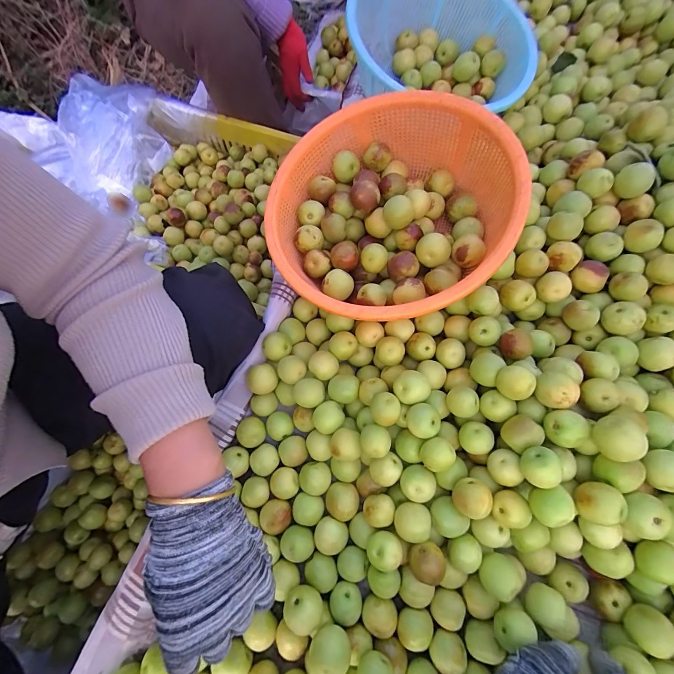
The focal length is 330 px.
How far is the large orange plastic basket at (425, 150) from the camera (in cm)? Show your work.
Edge pixels: (265, 205), (530, 205)
Physical size ≈ 29.2 cm
Size in pixels = 530 - 265 = 265 px
Distance = focal length · physical size / size in pixels = 330 · 29.2 / 265 = 36.4 cm
